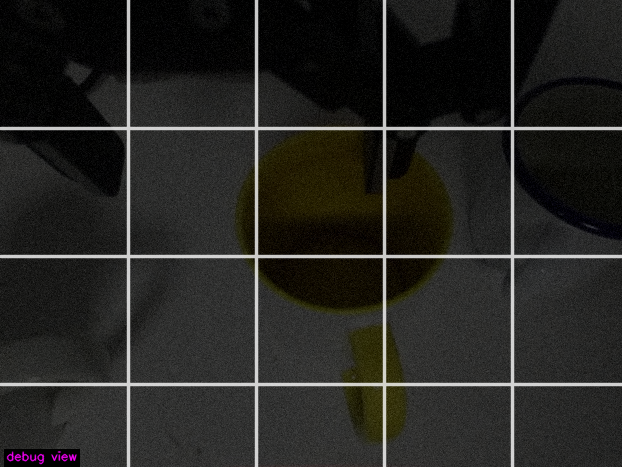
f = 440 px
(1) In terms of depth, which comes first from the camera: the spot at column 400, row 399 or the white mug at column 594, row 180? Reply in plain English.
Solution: Between the white mug at column 594, row 180 and the spot at column 400, row 399, the nearer to the camera turns out to be the spot at column 400, row 399.
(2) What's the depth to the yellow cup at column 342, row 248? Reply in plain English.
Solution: Judging by eye, the yellow cup at column 342, row 248 is 25.9 centimetres from the camera.
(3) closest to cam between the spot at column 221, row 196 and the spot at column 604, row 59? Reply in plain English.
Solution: Looking at the spot at column 221, row 196 and the spot at column 604, row 59, the camera sits closer to the spot at column 221, row 196.
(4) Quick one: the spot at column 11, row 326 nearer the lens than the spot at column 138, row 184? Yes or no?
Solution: yes
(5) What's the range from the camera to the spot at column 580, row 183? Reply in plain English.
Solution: The z-distance from the camera to the spot at column 580, row 183 is 25.8 centimetres.
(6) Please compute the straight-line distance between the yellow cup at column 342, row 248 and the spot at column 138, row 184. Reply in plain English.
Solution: The direct distance between the yellow cup at column 342, row 248 and the spot at column 138, row 184 works out to 14.2 centimetres.
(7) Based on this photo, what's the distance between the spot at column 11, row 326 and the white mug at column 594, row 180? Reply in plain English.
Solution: The distance separating the spot at column 11, row 326 and the white mug at column 594, row 180 is roughly 33.9 centimetres.
